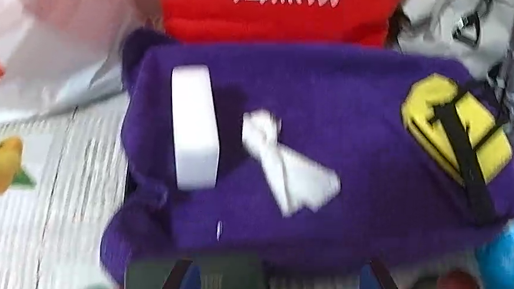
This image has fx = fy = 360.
> When the white plastic bag near 9,22 is the comparison point, does the purple towel near 336,99 sit closer to the camera or farther from it?
Farther.
> If the gripper fingers can only open to 70 millimetres, is the white rectangular block near 192,97 too wide to fit between them? Answer yes or no.
No.
> Which way along the image's horizontal axis does the white plastic bag near 9,22 need to go to meet the white rectangular block near 192,97? Reply with left or right.
Right.
> In the picture, would the white plastic bag near 9,22 be moved right or left to get to the purple towel near 336,99?
Right.
> Looking at the picture, is the white rectangular block near 192,97 down or up from the white plastic bag near 9,22? Just say which.
Down.
> The white plastic bag near 9,22 stays where it is. Does the purple towel near 336,99 need to move up or down in the image to get there?
Up.
